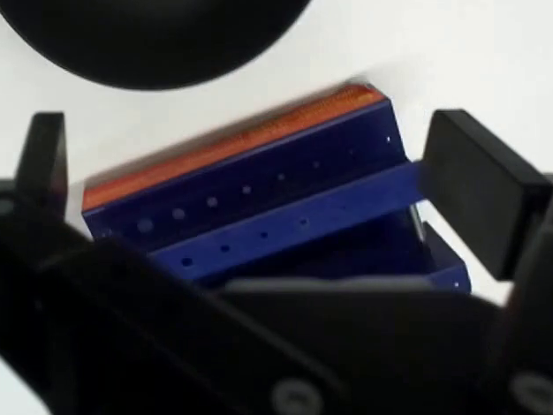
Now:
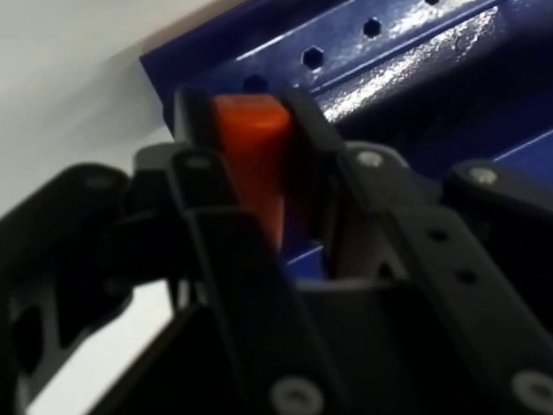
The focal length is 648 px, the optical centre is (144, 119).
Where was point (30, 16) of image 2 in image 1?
[8, 165]
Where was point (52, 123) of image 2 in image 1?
hidden
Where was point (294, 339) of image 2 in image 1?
on the gripper
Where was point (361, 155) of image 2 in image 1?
on the gripper
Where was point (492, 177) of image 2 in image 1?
on the gripper
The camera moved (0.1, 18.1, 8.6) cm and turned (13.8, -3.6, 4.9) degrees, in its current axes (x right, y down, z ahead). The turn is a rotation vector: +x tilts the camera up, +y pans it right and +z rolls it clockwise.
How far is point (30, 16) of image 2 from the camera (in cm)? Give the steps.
Match in image 1: (8, 165)
Lens distortion: small
Without the rotation = (8, 165) rotated by (-13.8, 3.6, -4.9) degrees = (56, 337)
Shift in y = 337 - 16 = 321 px
Pixels from centre = 337 - 119 = 218 px
Depth = (focal length · move down - pixels from centre · move ahead) / shift = (648 · 18.1 - 218 · 8.6) / 321 = (11728.8 - 1874.8) / 321 = 9854 / 321 = 30.7 cm
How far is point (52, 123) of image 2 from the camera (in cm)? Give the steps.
Match in image 1: hidden, so can't triangulate
Depth ≈ 31.2 cm
